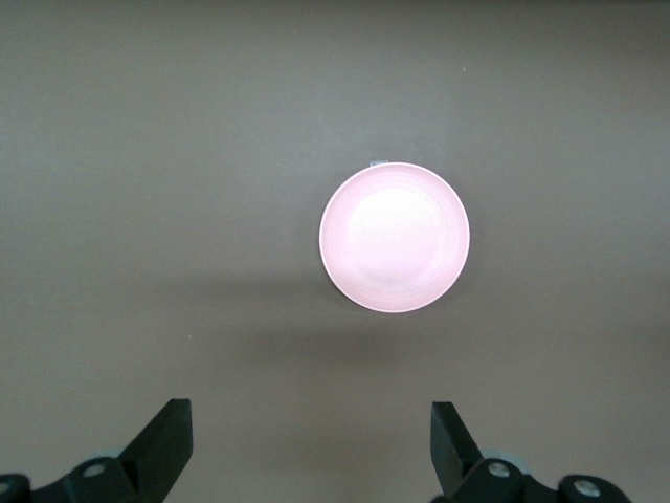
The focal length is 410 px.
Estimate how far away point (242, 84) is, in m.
0.526
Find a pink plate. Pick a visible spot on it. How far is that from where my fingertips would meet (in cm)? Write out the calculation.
Where the fingertips would meet: at (312, 409), depth ≈ 16.4 cm
Pink plate: at (394, 236), depth ≈ 55.1 cm
Ahead = object depth - fingertip depth = 55.1 - 16.4 = 38.7 cm
Right of the fingertips ≈ 8.6 cm
Down from the fingertips ≈ -8.9 cm
Total distance = √(ahead² + right² + down²) = √(38.7² + 8.6² + (-8.9)²) = 40.6 cm
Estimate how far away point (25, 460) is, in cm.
58.0
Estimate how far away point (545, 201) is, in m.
0.552
